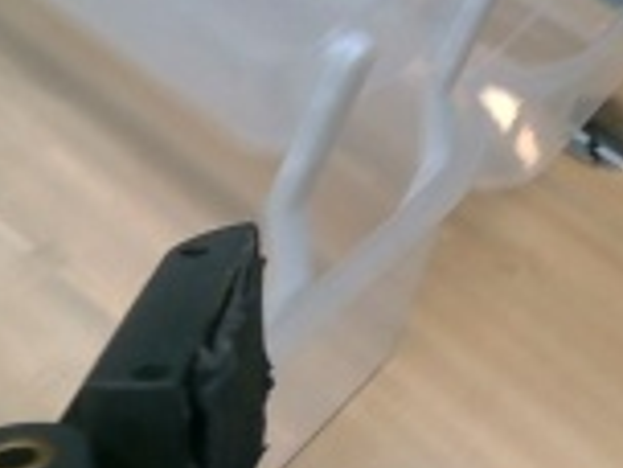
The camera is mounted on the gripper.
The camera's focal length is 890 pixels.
Prompt: What distance is the point at column 84, row 363 from the camera at (centimeters)?
Response: 29.1 cm

Prompt: Please report the distance between the lens and the point at column 174, row 207. Answer in centimeters.
Response: 33.4 cm

Prompt: What is the depth value of the point at column 149, row 153 (centimeters)?
Response: 34.9 cm

Prompt: How far away from the viewer does the point at column 543, row 359 sit (centimeters)?
Response: 30.9 cm

Prompt: What is the depth value of the point at column 71, row 371 (centimeters)?
Response: 28.9 cm

